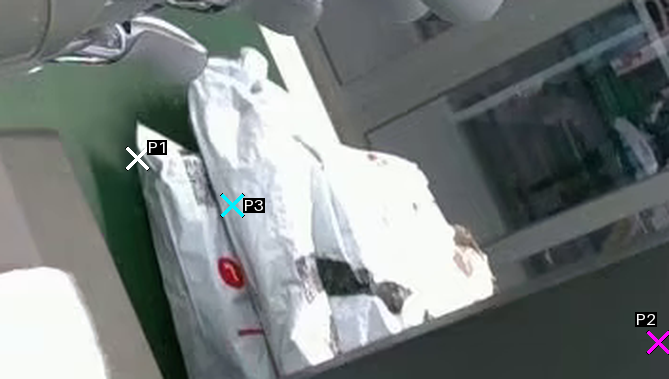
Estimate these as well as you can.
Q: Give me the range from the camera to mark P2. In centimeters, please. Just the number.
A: 24.3
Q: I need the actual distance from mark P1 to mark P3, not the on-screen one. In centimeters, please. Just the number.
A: 5.8
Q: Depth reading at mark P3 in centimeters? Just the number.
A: 43.5
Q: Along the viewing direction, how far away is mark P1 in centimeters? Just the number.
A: 44.0
